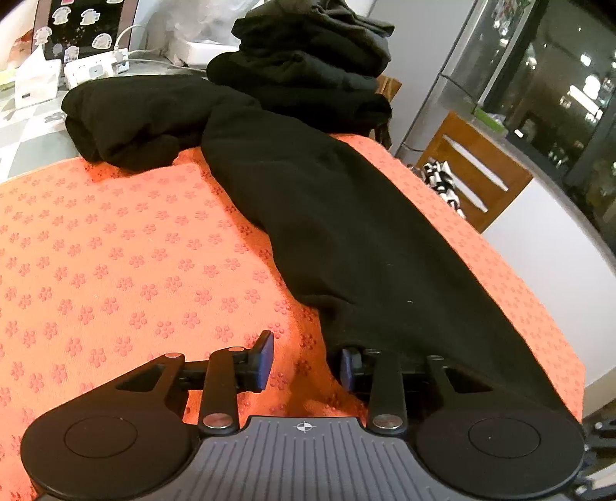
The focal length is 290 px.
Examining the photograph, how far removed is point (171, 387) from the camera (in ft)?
0.234

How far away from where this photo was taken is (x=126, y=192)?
0.210m

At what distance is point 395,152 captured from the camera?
46.39 inches

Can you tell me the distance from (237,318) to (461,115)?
5.194 feet

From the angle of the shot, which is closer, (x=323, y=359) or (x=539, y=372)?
(x=323, y=359)

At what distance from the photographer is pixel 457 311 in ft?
0.725

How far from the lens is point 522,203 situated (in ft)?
4.061

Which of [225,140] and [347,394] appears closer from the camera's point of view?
[347,394]

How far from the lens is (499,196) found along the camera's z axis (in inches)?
31.42

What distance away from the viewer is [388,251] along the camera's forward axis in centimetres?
23.5

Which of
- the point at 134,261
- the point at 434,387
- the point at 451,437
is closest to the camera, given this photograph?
the point at 451,437

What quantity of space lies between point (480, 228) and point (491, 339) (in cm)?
82.9

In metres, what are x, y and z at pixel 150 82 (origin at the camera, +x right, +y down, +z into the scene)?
(-0.189, -0.228, 0.260)

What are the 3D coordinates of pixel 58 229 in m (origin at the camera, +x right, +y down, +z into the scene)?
(-0.189, -0.030, 0.160)

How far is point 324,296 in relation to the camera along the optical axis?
7.10 inches

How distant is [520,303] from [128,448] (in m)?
0.435

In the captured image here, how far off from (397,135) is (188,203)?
1178 mm

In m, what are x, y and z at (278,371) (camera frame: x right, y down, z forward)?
(-0.015, 0.059, 0.158)

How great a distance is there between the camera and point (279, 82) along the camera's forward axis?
0.341m

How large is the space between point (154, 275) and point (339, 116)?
355 millimetres

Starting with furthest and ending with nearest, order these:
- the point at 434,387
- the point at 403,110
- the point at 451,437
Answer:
the point at 403,110
the point at 434,387
the point at 451,437

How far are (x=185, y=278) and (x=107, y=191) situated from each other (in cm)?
12.3
